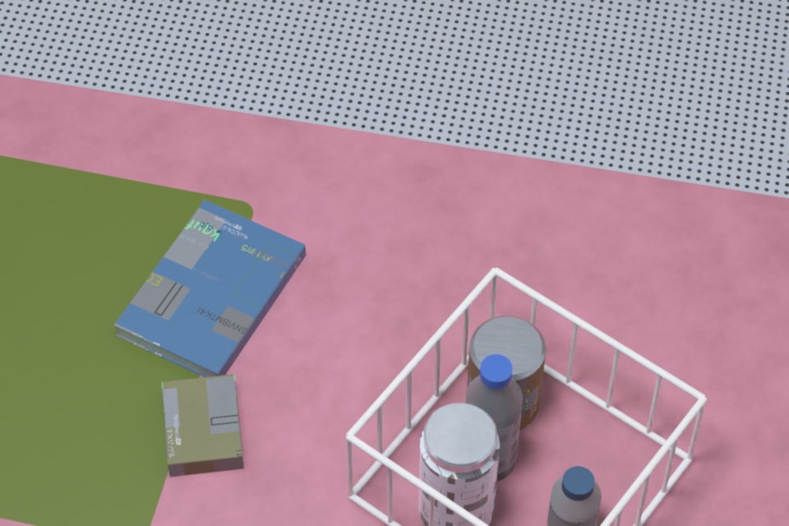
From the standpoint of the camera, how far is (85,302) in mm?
2137

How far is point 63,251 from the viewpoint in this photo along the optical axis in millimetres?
2173

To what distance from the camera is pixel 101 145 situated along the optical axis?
2253mm

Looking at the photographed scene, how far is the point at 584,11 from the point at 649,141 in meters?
0.289

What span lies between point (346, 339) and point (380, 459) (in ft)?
0.806

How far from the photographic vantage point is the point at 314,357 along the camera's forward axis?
6.888 feet

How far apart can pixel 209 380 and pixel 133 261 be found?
0.615 feet

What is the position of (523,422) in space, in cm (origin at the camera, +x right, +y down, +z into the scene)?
(12.9, 15.9, 203.8)

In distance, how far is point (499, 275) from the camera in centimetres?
200.9

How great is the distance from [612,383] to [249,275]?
1.302ft

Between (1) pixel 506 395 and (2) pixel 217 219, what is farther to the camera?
(2) pixel 217 219

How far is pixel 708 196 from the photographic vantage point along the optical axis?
2214 mm

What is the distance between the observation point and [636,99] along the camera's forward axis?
3.333 meters

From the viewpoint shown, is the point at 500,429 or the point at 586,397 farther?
the point at 586,397

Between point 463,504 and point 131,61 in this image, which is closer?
point 463,504

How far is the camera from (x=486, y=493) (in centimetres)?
191.7

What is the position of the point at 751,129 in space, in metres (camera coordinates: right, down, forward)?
(0.574, -0.215, 3.299)
